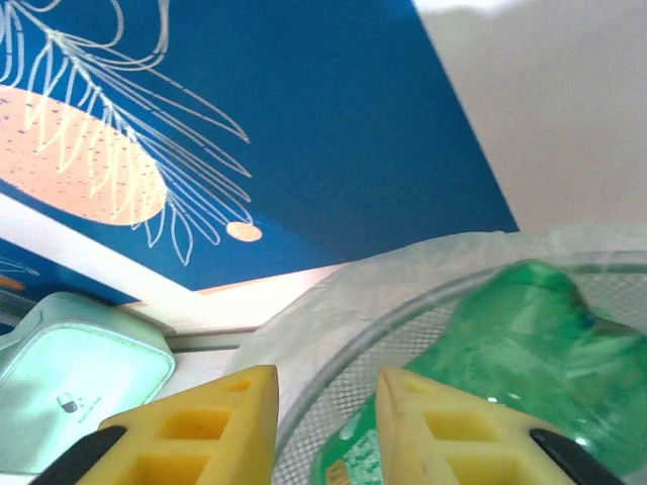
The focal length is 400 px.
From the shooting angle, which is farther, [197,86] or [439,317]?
[197,86]

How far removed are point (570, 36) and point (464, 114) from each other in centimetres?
6.0

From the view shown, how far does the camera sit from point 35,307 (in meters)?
0.588

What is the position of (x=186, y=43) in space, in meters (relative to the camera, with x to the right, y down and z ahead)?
(-0.073, -0.107, 0.213)

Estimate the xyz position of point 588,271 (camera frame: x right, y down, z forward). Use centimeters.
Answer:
(8.8, 0.9, 13.0)

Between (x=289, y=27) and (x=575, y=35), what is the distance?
0.133 metres

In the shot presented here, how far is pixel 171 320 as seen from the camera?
678 mm

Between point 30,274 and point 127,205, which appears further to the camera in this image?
point 30,274

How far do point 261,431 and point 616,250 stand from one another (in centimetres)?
12.7

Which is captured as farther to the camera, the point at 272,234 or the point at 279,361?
the point at 272,234

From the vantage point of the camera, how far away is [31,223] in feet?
1.427

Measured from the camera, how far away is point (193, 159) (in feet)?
0.973

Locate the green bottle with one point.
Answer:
(527,344)

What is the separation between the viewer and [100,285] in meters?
0.579

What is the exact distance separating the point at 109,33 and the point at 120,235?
262mm

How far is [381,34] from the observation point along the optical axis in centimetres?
19.2

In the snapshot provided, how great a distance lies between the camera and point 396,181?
283mm

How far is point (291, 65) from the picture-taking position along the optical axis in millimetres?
214
